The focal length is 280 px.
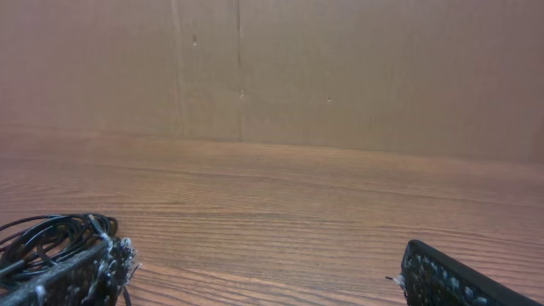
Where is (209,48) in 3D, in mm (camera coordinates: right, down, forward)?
(-129, -223, 590)

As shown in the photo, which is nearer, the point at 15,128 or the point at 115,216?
the point at 115,216

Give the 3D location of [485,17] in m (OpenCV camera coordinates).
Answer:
(0.384, -0.239, 0.486)

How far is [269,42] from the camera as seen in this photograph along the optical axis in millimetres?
565

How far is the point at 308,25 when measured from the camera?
1.770 feet

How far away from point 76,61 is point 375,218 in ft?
2.418

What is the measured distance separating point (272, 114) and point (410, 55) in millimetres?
300

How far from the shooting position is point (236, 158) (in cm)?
58.2

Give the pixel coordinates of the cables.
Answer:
(47, 238)

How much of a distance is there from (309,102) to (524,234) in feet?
1.347

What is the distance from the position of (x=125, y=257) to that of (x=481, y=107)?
0.671m

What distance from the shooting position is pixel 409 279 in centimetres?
9.1

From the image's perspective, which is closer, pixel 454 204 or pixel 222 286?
pixel 222 286

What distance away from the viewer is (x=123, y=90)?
66.3 cm

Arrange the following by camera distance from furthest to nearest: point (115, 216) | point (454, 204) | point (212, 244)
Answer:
point (454, 204) > point (115, 216) > point (212, 244)

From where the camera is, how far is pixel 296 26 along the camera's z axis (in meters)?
0.544

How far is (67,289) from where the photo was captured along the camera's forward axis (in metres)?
0.065

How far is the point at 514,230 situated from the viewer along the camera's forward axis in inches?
14.99
